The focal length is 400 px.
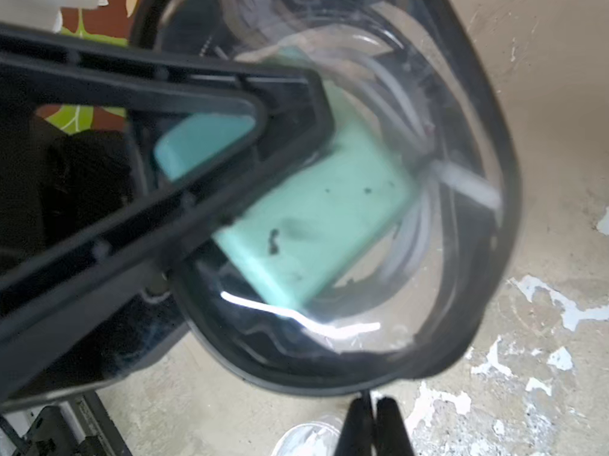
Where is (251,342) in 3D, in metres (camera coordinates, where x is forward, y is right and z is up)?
(0.087, -0.010, -0.021)

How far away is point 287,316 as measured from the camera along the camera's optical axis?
0.282 feet

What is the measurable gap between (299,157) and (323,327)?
1.29 inches

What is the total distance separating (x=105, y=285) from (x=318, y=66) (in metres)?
0.06

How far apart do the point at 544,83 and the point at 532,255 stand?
143 mm

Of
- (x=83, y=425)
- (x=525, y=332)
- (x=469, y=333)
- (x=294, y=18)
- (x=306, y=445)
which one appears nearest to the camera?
(x=469, y=333)

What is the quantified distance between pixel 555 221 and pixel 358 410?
0.863 ft

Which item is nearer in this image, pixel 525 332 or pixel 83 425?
pixel 525 332

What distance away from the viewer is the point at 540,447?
9.91 inches

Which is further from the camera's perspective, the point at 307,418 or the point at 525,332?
the point at 307,418

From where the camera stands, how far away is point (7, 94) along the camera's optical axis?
8.6cm

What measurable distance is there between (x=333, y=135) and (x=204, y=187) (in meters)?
0.03

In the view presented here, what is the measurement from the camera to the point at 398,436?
0.265 ft

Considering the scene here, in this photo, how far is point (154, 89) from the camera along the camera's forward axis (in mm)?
83

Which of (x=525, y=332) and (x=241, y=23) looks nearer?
(x=241, y=23)

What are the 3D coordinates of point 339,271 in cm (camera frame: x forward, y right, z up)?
(8.4, 0.8, -0.8)

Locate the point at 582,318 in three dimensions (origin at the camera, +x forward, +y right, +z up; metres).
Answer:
(0.256, 0.191, -0.059)

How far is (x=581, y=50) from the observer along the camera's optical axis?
0.30 metres

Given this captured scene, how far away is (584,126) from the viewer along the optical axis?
0.941 ft

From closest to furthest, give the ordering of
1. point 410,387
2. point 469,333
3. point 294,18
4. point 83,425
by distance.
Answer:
1. point 469,333
2. point 294,18
3. point 410,387
4. point 83,425

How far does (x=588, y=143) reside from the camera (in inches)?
11.09

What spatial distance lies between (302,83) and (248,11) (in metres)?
0.03

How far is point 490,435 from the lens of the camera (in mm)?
270
